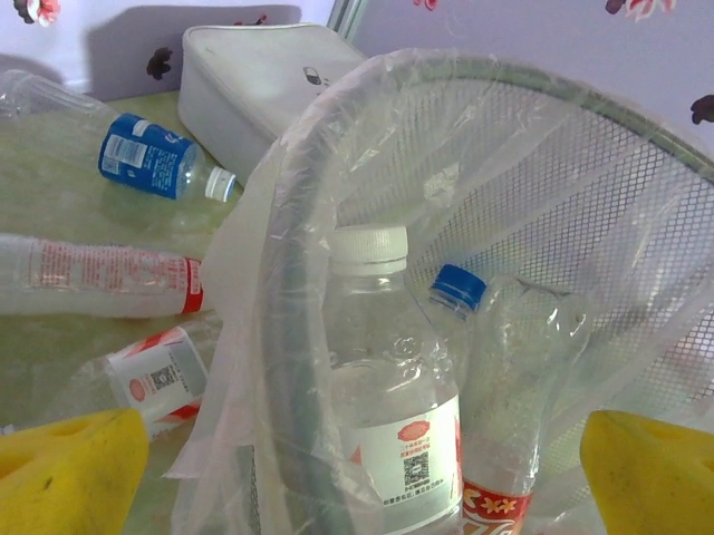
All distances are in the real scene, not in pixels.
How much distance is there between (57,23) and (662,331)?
564 millimetres

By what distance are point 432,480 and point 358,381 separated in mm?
50

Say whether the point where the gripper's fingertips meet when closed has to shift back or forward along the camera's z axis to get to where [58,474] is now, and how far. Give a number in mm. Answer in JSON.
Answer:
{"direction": "back", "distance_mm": 26}

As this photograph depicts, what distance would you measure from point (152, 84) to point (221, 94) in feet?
0.546

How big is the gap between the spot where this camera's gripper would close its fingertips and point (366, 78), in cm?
10.9

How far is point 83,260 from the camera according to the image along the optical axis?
11.98 inches

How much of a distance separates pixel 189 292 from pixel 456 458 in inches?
9.56

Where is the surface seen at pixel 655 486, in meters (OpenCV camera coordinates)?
(0.049, 0.036, 0.072)

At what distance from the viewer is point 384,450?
0.166 metres

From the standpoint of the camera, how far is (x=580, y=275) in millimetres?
261

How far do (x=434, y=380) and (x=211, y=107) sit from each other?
39.7 cm

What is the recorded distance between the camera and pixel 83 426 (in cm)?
8.0

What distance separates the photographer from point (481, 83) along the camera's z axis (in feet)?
0.665

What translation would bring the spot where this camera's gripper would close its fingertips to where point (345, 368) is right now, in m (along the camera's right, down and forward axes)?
(-0.006, 0.010, 0.079)

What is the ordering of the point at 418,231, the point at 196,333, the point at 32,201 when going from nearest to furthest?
the point at 418,231 → the point at 196,333 → the point at 32,201

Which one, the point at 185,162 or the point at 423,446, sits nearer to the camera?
the point at 423,446

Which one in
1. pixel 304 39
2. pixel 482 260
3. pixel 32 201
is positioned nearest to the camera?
pixel 482 260

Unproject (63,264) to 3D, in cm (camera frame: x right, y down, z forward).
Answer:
(-20.0, -0.2, 29.5)

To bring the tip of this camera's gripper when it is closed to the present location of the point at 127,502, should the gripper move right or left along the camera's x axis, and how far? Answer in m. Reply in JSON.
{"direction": "left", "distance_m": 0.048}

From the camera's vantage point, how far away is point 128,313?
12.96 inches

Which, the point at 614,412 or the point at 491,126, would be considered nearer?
the point at 614,412

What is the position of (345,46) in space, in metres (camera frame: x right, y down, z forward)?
(-0.016, -0.304, 0.600)

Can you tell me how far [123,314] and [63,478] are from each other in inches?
11.41

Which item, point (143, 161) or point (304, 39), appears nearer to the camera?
point (143, 161)

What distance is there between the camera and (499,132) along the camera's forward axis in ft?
0.735

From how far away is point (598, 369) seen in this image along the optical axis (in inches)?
10.15

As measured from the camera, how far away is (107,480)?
82 millimetres
